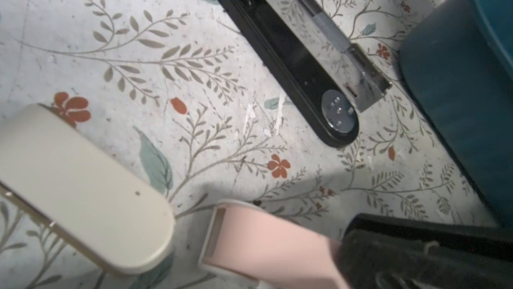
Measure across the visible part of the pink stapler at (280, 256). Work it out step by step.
True span ≈ 5.6 cm
Opposite edges: (208, 229), (346, 281)
Apparent span = √((346 - 208)² + (281 - 229)²) = 147 px
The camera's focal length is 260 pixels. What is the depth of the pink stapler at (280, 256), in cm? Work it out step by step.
Distance = focal length · true span / apparent span = 260 · 5.6 / 147 = 9.9 cm
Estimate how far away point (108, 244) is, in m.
0.069
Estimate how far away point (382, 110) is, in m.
0.205
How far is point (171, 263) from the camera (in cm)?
11.1
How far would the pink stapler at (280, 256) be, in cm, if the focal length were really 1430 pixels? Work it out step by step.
Distance = focal length · true span / apparent span = 1430 · 5.6 / 147 = 54.5 cm
